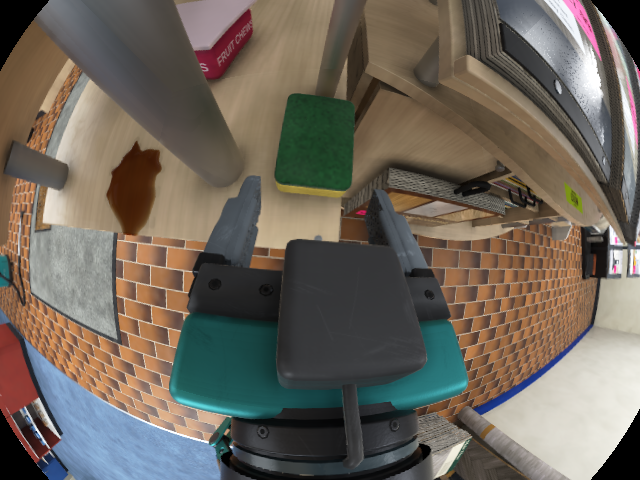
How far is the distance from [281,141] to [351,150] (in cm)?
6.1

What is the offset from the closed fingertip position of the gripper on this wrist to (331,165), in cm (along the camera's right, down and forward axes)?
(1.2, -3.1, 1.9)

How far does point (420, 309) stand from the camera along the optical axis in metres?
0.071

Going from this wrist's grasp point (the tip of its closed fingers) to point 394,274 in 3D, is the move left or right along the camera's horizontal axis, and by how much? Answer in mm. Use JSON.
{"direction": "right", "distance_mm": 22}

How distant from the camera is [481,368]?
1068 mm

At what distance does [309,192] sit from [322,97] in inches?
3.73

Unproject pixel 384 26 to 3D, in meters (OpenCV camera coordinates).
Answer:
(0.104, -0.344, 0.219)

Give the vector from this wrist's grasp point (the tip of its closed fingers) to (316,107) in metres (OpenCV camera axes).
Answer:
(0.000, -0.091, 0.020)

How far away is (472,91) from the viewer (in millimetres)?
86

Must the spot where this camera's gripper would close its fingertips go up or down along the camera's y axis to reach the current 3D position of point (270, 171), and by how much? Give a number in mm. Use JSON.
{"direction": "up", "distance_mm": 35}

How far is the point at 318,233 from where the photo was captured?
20.3 cm

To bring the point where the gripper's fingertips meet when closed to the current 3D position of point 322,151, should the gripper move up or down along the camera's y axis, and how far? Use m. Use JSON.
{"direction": "up", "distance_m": 0.044}

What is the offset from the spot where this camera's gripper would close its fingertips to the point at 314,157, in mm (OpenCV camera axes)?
(-2, -38, 17)

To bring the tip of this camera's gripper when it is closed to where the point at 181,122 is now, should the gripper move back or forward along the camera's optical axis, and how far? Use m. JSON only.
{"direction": "back", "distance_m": 0.073}

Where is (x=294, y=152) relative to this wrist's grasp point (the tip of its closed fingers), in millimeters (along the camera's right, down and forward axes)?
(-18, -42, 15)

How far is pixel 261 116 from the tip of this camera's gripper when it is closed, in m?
0.125

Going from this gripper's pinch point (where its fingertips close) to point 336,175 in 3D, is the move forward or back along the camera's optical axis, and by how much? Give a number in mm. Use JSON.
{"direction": "forward", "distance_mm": 19}

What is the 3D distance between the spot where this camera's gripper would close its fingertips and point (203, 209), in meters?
0.115

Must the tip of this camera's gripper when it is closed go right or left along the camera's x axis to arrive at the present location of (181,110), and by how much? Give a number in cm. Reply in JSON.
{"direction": "left", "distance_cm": 6.2}

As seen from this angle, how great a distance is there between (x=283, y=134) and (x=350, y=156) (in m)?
0.061
